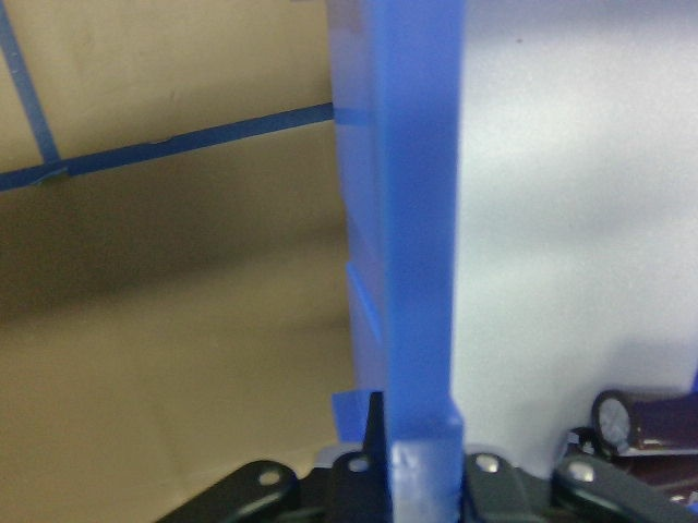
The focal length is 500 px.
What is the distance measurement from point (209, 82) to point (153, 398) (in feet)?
0.69

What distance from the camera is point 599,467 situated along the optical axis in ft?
0.34

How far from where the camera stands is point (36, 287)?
1.014 feet

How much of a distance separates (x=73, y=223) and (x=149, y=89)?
0.303ft

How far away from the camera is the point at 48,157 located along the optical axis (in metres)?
0.29

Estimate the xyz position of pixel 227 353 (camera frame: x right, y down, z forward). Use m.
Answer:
(-0.085, 0.062, 0.339)

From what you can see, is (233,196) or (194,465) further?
(194,465)

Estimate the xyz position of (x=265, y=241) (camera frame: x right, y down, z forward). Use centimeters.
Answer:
(-5.5, -1.3, 31.8)

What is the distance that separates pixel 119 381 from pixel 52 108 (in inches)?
6.89

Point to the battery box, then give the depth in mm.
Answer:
[420,262], 86 mm

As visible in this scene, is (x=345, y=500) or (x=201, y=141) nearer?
(x=345, y=500)

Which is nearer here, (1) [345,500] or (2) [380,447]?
(1) [345,500]

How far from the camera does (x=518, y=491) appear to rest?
0.10 m

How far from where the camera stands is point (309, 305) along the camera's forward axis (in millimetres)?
335

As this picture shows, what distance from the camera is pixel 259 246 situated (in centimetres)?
31.8

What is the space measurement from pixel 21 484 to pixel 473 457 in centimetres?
36.9

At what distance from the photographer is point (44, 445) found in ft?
1.13

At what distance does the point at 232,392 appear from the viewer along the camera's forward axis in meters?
0.35
